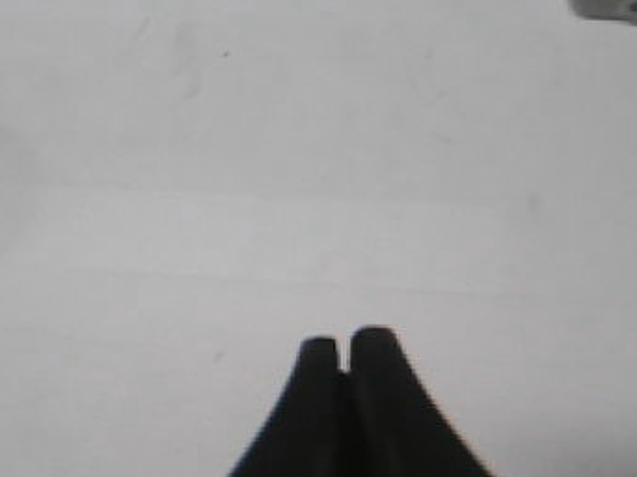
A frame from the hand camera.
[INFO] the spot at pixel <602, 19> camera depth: 0.314 meters.
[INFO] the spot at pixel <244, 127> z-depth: 0.329 meters.
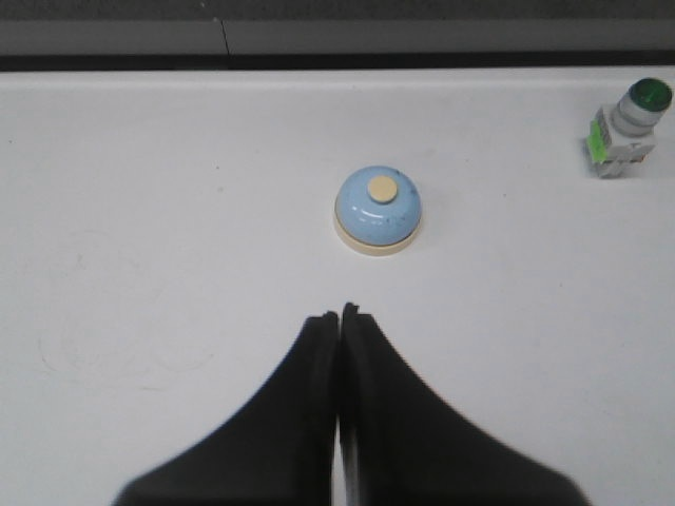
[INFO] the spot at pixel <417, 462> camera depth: 0.063 meters.
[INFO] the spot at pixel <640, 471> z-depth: 0.305 meters.
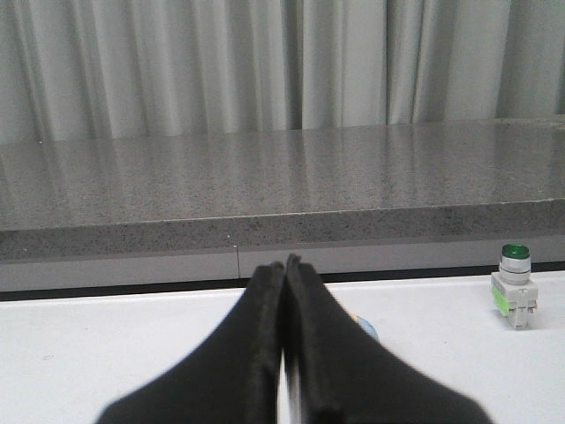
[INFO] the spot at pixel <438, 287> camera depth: 0.520 meters.
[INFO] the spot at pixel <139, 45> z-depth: 1.073 meters.
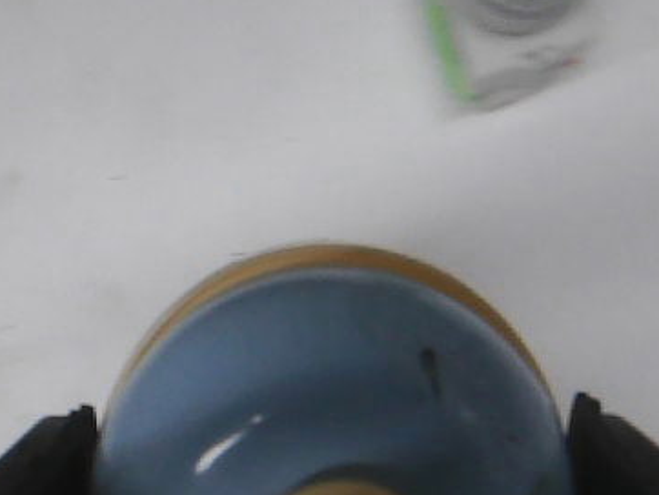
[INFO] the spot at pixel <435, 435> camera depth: 0.089 meters.
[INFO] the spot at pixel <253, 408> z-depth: 0.089 meters.
